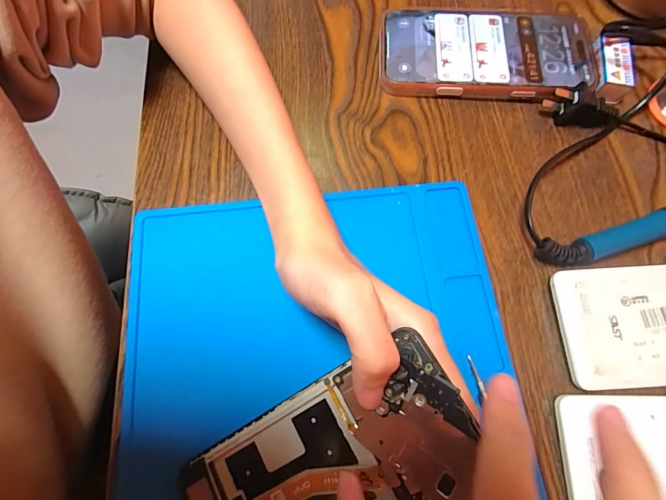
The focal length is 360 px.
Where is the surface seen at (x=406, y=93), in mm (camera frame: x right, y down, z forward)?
(57, -122, 277)

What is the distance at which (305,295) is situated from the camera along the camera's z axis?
6.29 inches

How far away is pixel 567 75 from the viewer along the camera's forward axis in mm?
272

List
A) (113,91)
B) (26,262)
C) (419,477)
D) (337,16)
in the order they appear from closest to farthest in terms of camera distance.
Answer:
1. (419,477)
2. (26,262)
3. (337,16)
4. (113,91)

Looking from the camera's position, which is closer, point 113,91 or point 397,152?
point 397,152

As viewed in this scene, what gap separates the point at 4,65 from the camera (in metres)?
0.19

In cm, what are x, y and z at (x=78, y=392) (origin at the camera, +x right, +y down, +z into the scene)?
(-20.1, 11.3, 28.1)

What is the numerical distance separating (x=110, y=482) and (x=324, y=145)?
246 millimetres

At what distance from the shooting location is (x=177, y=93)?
27.8 cm

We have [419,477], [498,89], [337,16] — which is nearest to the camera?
[419,477]

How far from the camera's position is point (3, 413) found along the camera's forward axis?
0.749ft

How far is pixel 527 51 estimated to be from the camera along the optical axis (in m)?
0.28

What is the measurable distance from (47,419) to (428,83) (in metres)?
0.37

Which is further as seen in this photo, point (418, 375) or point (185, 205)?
point (185, 205)

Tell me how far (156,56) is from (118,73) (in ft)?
3.68

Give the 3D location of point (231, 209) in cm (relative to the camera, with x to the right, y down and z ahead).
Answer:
(-7.0, -2.8, 24.4)

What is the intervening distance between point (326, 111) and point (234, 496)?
25.3cm

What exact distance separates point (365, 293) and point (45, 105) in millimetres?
260

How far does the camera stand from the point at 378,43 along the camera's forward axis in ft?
0.98

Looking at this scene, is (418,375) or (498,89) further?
(498,89)

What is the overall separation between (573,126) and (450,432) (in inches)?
10.05

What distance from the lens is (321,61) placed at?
28.9cm

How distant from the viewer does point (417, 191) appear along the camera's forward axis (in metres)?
0.25
